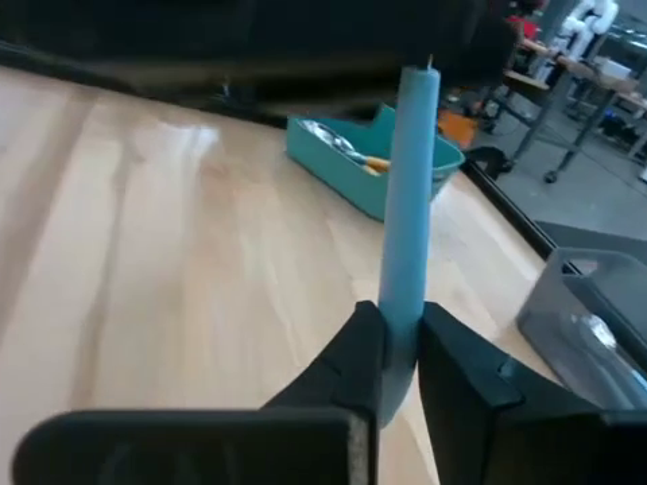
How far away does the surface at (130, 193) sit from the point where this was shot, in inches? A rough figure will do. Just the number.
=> 15
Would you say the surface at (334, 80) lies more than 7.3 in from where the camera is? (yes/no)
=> no
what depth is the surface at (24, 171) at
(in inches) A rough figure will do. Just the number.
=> 14
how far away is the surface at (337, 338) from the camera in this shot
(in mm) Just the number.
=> 83
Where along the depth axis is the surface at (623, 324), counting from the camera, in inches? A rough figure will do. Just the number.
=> 17
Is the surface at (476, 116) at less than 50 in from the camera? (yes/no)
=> no
